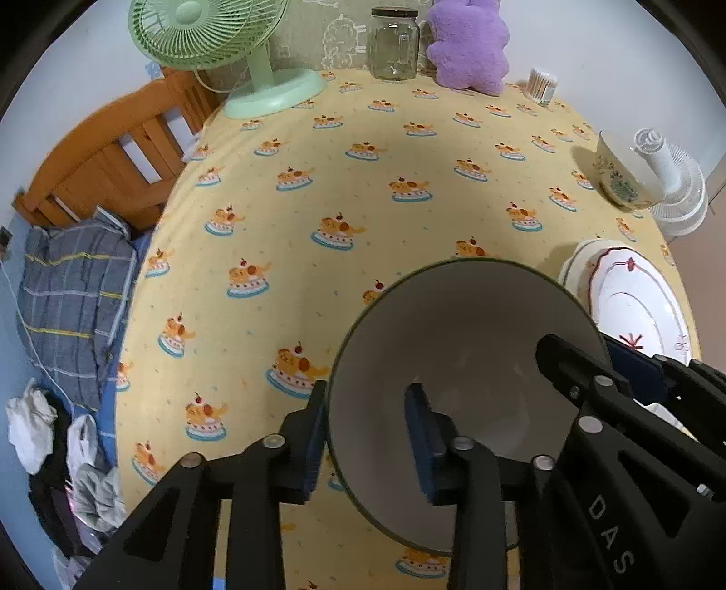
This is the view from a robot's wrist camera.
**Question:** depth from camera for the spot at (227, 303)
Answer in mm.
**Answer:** 204 millimeters

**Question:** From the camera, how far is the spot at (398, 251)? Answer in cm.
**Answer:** 21.6 centimeters

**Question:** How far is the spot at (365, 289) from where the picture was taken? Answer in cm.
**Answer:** 20.5 centimeters

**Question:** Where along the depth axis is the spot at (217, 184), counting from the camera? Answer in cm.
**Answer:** 25.4 centimeters

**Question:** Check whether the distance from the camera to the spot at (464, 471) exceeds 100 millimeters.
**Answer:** no

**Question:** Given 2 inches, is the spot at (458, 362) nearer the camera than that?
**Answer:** no

